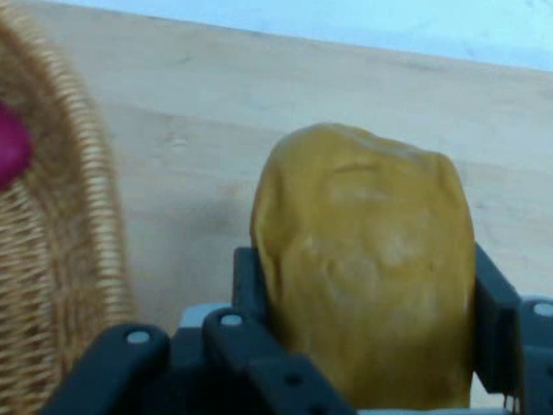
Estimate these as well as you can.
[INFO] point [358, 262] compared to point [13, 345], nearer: Point [358, 262]
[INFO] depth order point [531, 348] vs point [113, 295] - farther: Point [113, 295]
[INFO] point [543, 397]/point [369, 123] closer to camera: Point [543, 397]
